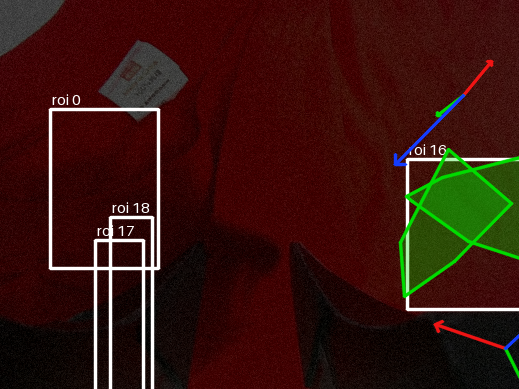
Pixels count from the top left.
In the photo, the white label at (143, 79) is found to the left of the gripper.
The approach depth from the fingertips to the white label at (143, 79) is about 2.0 centimetres.
